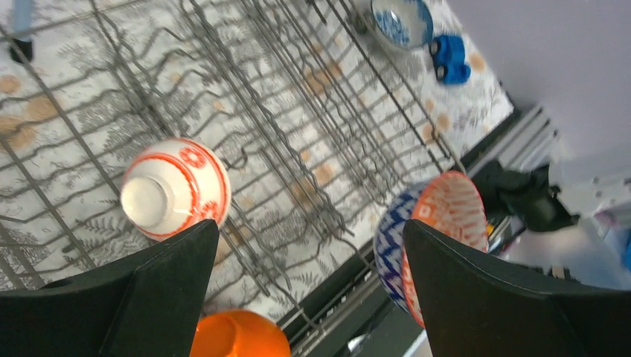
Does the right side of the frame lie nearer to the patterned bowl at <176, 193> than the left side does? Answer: No
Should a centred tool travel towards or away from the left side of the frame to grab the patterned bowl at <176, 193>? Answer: Towards
